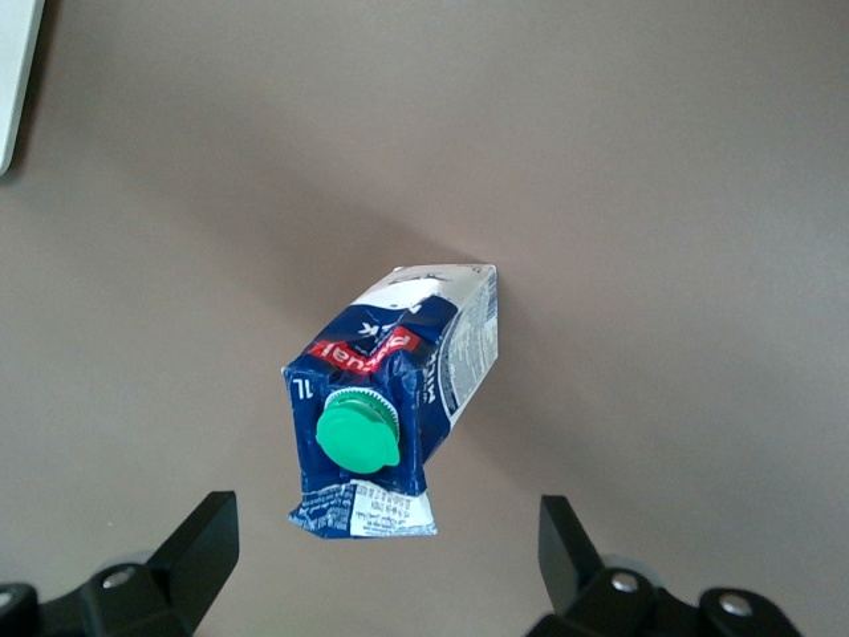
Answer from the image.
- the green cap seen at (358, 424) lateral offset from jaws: Left by 1.4 cm
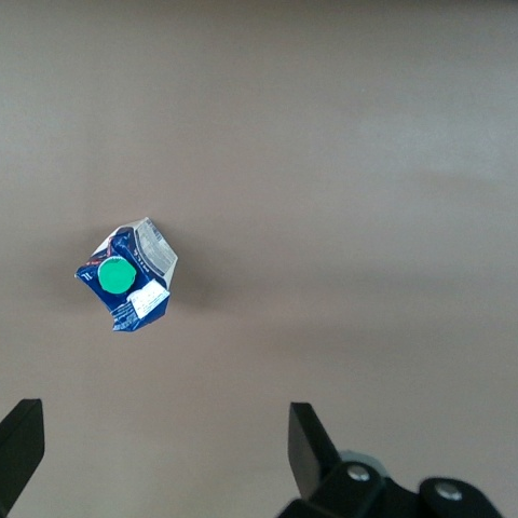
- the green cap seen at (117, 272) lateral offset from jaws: Left by 5.9 cm
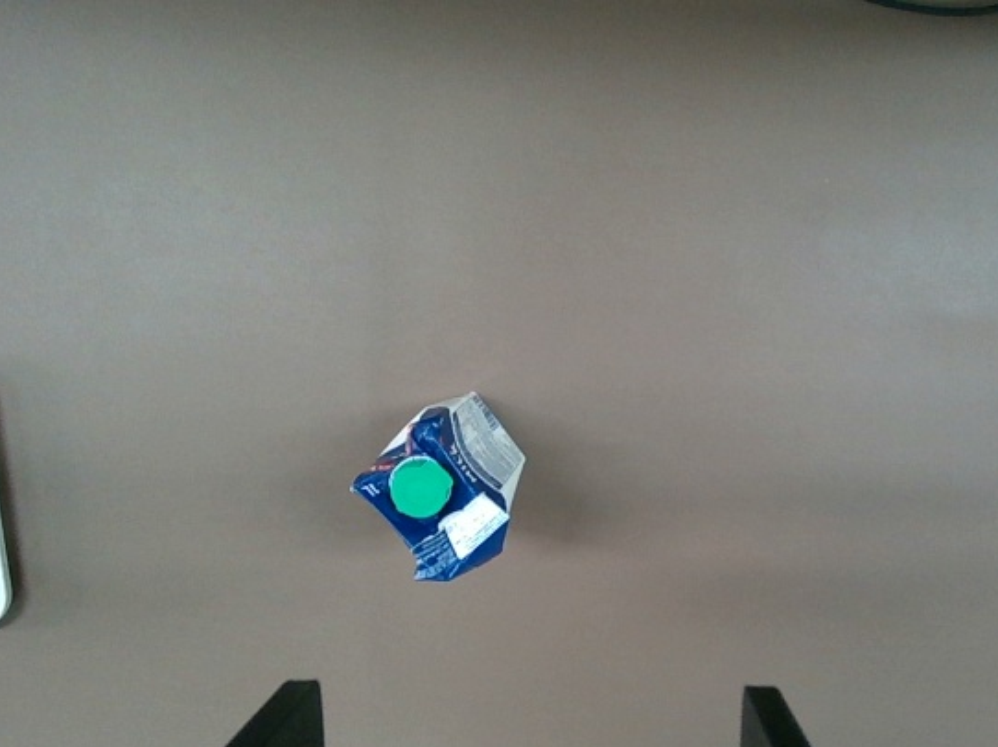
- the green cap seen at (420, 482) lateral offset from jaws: Left by 7.6 cm
